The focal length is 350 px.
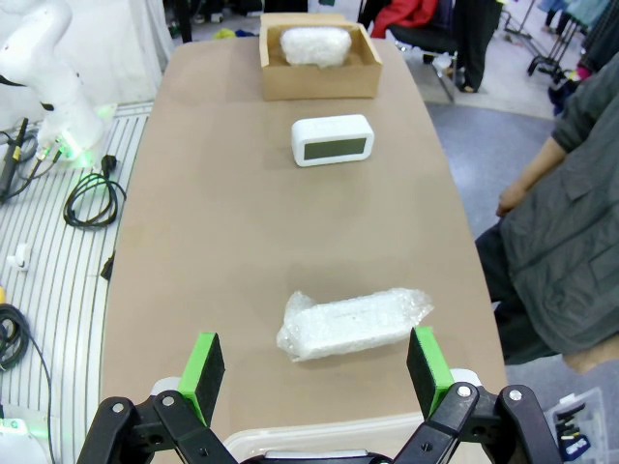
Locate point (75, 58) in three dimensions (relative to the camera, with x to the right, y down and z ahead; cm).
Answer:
(-131.4, -101.4, 147.7)

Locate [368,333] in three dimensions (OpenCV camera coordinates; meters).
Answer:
(0.068, 0.110, 0.402)

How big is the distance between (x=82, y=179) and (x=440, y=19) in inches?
89.75

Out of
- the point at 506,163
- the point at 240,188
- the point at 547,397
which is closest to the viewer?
the point at 240,188

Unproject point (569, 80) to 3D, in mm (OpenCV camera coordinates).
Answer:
(2142, -1313, 2140)

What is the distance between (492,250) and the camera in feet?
2.43

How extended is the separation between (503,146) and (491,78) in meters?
0.80

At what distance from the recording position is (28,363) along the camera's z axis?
522 mm

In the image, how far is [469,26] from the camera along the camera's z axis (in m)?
1.73

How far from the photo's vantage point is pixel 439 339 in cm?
47.7

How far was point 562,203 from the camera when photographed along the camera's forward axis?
20.19 inches

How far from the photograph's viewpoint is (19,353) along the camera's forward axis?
51.5 cm

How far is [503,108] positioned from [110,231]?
2.55m

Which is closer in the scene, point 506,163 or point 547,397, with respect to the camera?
point 547,397

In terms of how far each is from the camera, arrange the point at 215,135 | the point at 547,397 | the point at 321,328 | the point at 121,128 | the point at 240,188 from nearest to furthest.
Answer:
the point at 321,328
the point at 240,188
the point at 215,135
the point at 121,128
the point at 547,397

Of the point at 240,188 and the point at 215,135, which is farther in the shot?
the point at 215,135

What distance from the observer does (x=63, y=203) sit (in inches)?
27.75

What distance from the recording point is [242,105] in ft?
2.25

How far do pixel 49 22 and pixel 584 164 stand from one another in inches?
39.92

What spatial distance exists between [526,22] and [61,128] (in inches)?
182.51

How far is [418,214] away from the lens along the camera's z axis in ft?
1.90

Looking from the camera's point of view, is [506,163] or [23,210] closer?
[23,210]

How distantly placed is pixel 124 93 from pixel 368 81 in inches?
68.80
